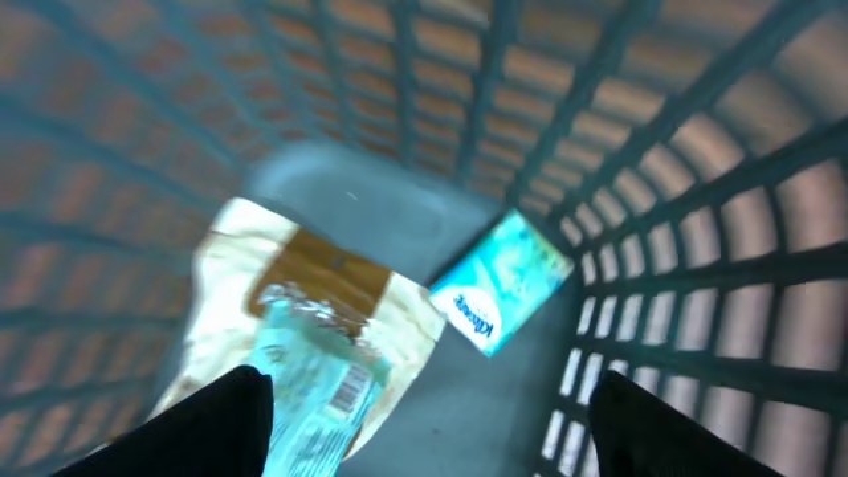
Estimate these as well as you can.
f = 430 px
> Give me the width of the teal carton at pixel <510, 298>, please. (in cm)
5.1 cm
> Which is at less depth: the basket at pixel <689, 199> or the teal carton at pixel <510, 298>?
the basket
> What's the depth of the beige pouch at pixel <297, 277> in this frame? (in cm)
25.6 cm
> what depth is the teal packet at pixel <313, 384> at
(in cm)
22.6 cm
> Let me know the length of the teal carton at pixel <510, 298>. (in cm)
7.5 cm
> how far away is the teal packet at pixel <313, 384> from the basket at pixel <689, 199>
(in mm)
196 mm
